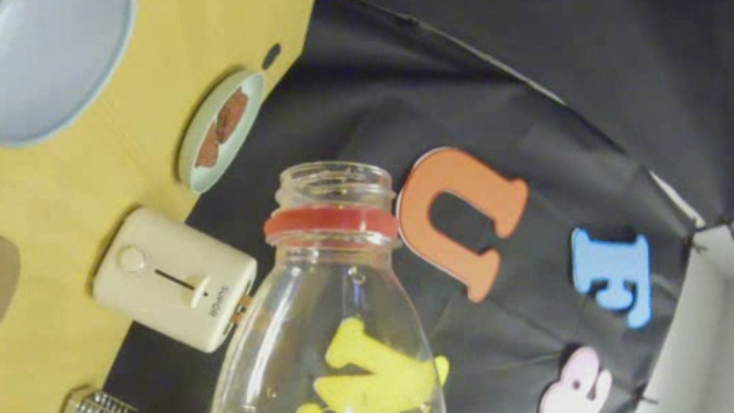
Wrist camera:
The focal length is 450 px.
Q: How far into the scene is the surface at column 143, row 365, counting from the camera?
a. 57.8 inches
b. 27.5 inches
A: b
Q: Is the surface at column 587, row 22 at a shallower depth than the surface at column 381, row 207?
a. Yes
b. No
A: b
Q: what depth is the surface at column 584, row 232 at
a. 44.3 inches
b. 155.6 inches
c. 83.0 inches
d. 291.8 inches
A: a
Q: Which of the surface at column 663, row 246 or the surface at column 439, row 143 is the shorter distance from the camera?
a. the surface at column 439, row 143
b. the surface at column 663, row 246
A: a
